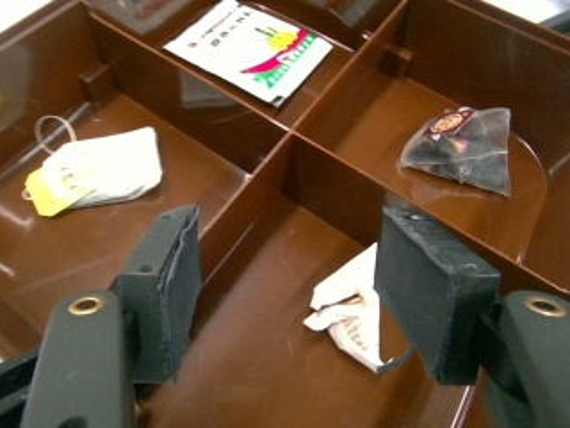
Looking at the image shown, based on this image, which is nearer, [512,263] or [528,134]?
[512,263]

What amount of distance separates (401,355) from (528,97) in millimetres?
161

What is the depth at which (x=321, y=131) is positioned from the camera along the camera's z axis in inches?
7.93

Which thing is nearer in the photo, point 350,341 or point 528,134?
point 350,341

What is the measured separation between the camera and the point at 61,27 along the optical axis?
7.05 inches

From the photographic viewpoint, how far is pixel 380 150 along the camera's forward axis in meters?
0.226

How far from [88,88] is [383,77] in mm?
178

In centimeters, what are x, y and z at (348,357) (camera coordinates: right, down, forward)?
(2.7, 6.3, 17.2)

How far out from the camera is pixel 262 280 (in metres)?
0.182

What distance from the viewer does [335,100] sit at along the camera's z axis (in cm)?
19.7

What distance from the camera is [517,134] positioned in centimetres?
24.2

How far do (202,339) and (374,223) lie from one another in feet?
0.303

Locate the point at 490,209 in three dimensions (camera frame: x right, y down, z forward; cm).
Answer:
(11.1, -0.2, 21.8)

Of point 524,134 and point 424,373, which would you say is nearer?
point 424,373

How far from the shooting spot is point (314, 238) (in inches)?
7.68

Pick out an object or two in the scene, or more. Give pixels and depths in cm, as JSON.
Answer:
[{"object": "crumpled white tea bag", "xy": [346, 314], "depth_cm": 16.1}]

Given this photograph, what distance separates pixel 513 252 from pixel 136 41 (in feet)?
0.712

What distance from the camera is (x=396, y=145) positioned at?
0.230 m
